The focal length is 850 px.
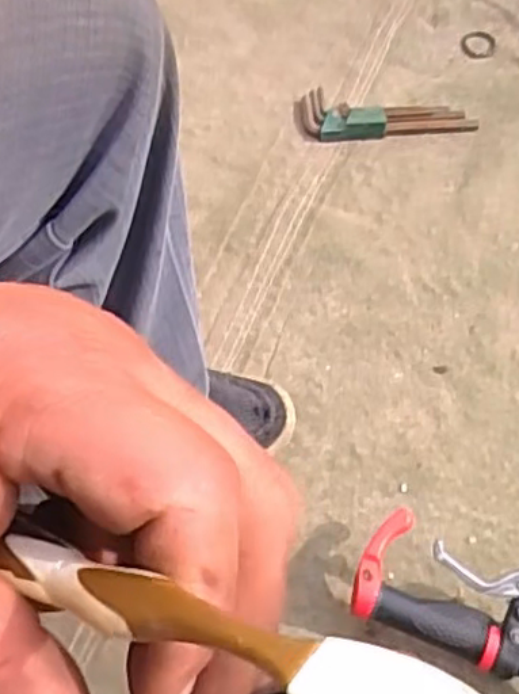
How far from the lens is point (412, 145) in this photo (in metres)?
0.842

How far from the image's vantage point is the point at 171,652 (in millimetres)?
154

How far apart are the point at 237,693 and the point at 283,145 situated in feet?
2.403

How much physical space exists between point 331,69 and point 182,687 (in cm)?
80.1

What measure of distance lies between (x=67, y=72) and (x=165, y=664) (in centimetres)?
26.8

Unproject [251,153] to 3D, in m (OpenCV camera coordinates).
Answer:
(-0.007, -0.195, 0.855)

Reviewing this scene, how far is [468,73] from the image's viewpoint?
874mm

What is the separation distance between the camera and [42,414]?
0.155m

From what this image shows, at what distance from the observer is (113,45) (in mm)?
364

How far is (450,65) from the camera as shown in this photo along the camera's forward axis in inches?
34.66

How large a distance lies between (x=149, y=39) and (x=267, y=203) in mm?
450

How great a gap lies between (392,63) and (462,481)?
444 mm

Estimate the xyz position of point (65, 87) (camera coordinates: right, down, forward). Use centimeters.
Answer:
(-8.0, -10.8, 35.7)

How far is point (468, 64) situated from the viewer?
0.879 meters

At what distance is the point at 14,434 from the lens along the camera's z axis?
0.511ft

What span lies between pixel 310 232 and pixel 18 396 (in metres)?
0.676

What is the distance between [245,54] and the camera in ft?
2.910

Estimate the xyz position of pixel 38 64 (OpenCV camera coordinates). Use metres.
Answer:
(-0.088, -0.113, 0.343)
